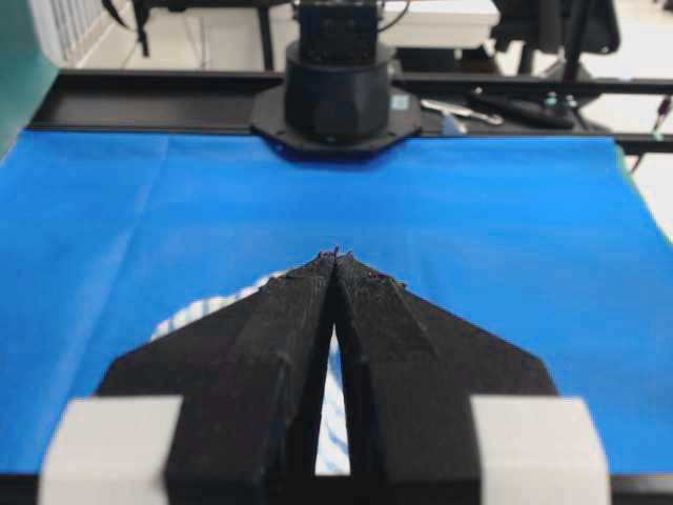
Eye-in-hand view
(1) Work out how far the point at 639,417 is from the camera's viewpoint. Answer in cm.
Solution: about 46.8 cm
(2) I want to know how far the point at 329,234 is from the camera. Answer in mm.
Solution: about 650 mm
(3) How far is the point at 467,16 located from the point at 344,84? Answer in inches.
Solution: about 35.5 in
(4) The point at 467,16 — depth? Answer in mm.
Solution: about 1538 mm
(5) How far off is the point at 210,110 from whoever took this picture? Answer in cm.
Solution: about 89.8 cm
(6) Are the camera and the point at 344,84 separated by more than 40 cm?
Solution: yes
